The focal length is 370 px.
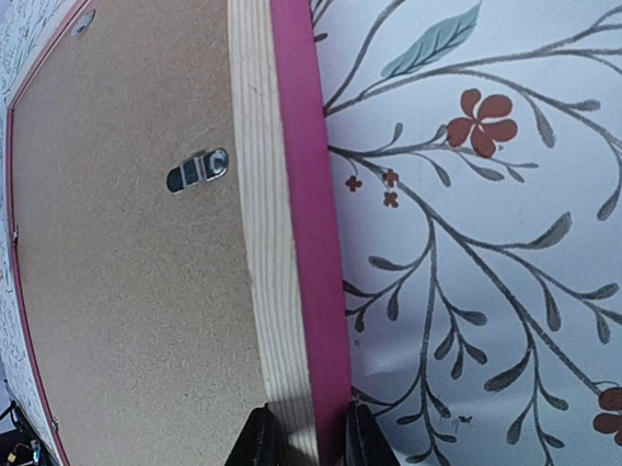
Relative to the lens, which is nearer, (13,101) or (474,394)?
(474,394)

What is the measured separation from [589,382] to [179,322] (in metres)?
0.127

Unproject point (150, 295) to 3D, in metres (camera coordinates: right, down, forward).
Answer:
(-0.063, 0.025, 0.137)

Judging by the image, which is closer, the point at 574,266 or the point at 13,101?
the point at 574,266

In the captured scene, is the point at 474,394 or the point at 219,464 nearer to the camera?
the point at 474,394

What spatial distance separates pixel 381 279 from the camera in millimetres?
90

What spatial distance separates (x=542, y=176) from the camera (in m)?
0.067

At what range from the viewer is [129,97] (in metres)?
0.139

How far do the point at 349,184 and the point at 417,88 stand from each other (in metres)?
0.029

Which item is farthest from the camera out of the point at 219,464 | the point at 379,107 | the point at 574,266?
the point at 219,464

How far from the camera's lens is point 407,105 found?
3.25 inches

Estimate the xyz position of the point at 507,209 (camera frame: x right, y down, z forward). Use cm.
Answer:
(4.2, -0.5, 7.2)

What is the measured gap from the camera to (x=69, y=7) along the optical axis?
18.7cm

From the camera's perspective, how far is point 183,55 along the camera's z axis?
11.8 cm

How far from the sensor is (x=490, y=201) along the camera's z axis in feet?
0.244

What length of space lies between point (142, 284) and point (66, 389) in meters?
0.176

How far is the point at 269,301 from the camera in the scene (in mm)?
87

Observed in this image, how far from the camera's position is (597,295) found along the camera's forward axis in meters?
0.062

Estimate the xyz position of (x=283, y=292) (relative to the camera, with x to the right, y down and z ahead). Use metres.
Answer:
(-0.006, 0.014, 0.085)

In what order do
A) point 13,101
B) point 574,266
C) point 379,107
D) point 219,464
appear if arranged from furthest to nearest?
point 13,101 → point 219,464 → point 379,107 → point 574,266

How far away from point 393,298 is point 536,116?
5.4cm
